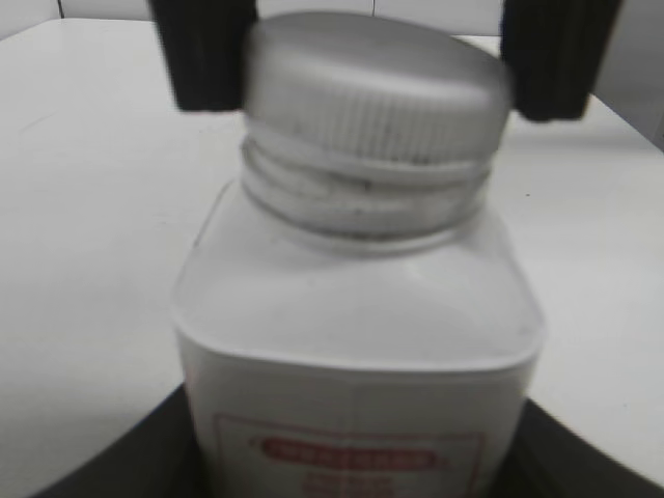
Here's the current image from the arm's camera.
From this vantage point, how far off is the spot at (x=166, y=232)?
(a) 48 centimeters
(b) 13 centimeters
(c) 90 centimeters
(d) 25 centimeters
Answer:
(d)
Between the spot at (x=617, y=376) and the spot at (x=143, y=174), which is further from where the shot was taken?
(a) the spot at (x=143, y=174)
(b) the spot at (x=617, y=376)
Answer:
(a)
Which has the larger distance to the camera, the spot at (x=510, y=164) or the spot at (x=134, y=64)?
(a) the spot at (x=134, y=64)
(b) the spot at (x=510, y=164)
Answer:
(a)
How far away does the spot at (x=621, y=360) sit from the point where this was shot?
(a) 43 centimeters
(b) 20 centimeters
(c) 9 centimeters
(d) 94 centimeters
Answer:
(b)
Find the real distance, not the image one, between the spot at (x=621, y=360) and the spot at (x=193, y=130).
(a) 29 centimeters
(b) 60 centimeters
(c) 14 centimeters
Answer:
(a)
